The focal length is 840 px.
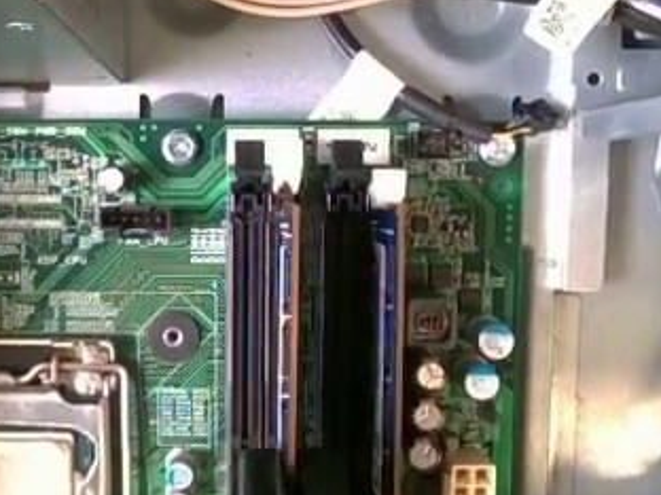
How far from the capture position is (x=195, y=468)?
0.635ft

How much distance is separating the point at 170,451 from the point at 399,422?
0.055 meters

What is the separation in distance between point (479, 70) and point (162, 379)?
4.13 inches

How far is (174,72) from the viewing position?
0.642 ft

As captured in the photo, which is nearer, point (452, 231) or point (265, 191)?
point (265, 191)

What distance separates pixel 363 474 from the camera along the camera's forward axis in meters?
0.179

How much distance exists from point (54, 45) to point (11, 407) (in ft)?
0.293

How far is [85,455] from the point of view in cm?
18.7

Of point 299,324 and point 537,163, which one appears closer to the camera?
point 299,324

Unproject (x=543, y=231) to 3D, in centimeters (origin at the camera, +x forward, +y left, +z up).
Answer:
(20.8, -5.0, 0.4)

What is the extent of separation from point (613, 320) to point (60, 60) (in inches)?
5.90

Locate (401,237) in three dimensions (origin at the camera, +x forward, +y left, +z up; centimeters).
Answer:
(16.6, -1.3, 0.2)

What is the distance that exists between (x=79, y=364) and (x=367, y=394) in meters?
0.066

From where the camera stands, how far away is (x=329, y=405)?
0.182 metres

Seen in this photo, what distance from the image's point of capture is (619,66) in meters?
0.204

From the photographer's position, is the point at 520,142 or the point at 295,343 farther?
the point at 520,142

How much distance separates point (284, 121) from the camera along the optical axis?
19.6 centimetres

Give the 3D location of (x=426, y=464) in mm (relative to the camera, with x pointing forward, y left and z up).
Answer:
(189, -21, -48)

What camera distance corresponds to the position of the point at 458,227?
0.650 feet

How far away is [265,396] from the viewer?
0.185m
